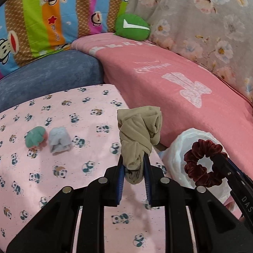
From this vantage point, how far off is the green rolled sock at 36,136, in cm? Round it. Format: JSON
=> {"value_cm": 24}
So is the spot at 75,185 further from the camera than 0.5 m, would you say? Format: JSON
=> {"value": false}
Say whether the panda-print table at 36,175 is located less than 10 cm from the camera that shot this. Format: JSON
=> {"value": false}
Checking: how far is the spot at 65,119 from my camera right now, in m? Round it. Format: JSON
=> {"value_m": 0.33}
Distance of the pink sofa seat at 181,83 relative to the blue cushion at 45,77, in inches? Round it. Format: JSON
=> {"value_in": 27}
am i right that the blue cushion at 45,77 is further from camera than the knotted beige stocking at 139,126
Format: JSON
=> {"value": true}
